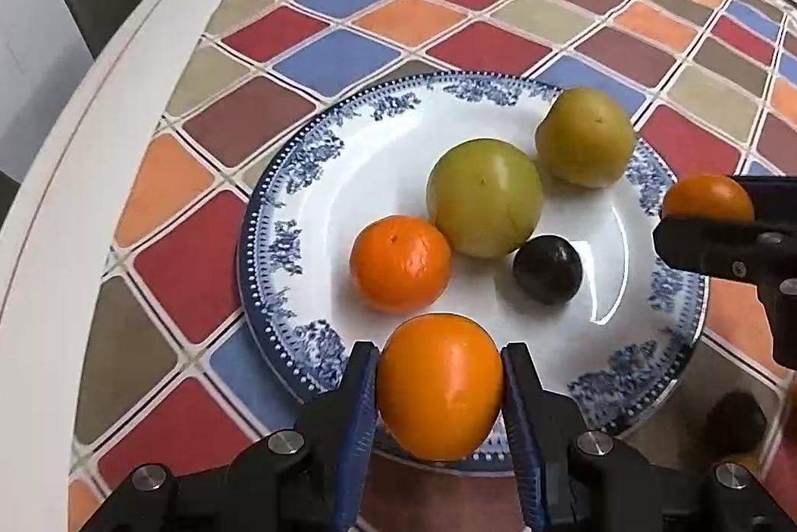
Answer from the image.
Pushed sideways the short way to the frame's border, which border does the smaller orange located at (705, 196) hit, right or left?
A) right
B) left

A) right

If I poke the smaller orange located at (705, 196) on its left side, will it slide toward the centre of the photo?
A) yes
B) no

B) no

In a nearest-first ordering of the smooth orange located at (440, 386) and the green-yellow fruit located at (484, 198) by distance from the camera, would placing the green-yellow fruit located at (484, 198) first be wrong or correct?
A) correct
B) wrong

B) wrong

